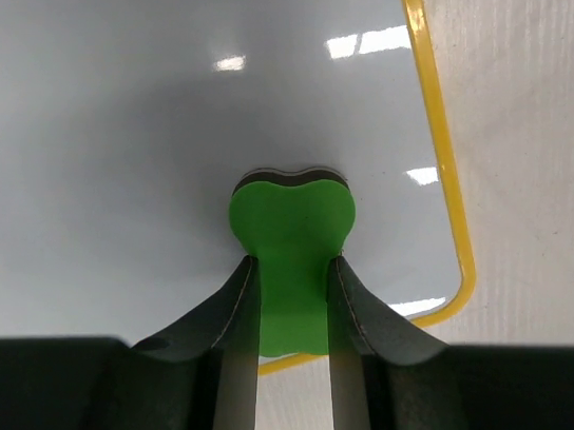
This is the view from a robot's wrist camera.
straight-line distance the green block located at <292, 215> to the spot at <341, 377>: 5.4 cm
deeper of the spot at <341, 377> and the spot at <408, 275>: The spot at <408, 275>
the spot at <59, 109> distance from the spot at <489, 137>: 14.4 cm
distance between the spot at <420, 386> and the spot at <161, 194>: 12.2 cm
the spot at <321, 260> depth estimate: 13.5 cm
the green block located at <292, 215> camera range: 13.0 cm
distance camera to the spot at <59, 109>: 13.3 cm
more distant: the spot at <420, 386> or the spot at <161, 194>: The spot at <161, 194>
